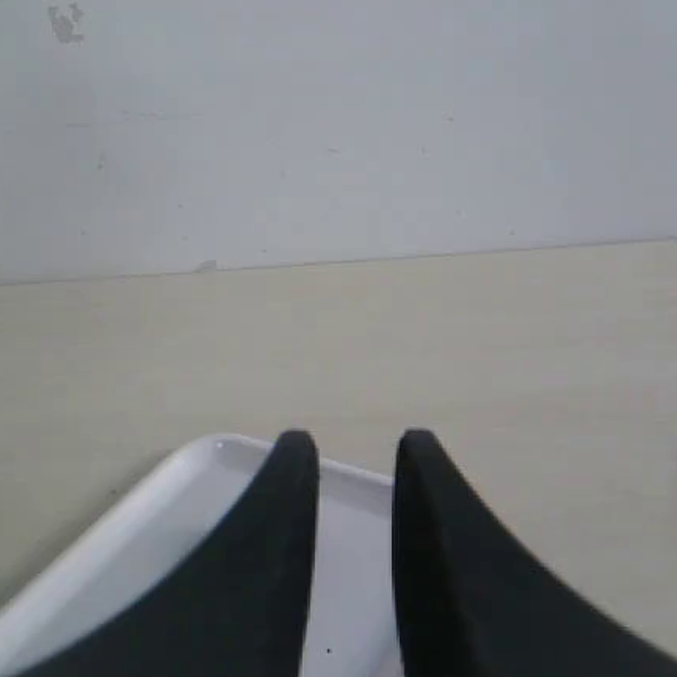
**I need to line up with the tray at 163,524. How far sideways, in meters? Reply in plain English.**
Lining my fingers up with the tray at 163,524 takes a sideways move of 0.108 meters to the left.

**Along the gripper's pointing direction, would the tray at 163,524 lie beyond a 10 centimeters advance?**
Yes

